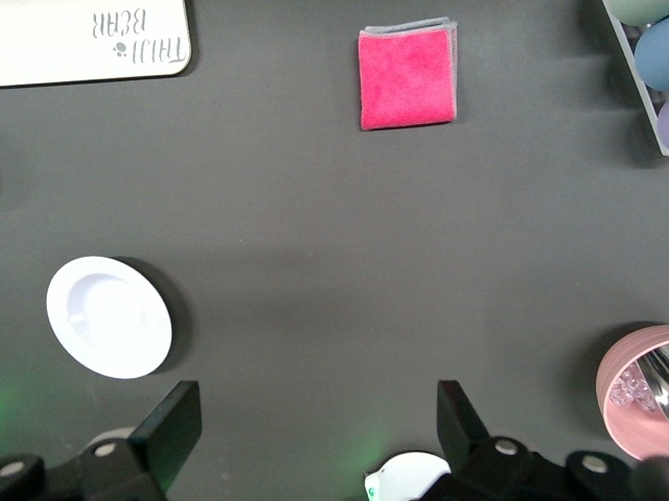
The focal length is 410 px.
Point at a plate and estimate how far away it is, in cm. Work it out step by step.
Pixel: (108, 313)
Opposite edges: (61, 270), (158, 366)
Apparent size = √((158 − 61)² + (366 − 270)²) = 136 px
Physical size ≈ 22.0 cm
Depth = focal length × physical size ÷ apparent size = 410 × 22.0 ÷ 136 = 66.3 cm
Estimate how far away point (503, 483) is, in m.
0.090
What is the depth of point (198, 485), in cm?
77.9
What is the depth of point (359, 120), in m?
0.539
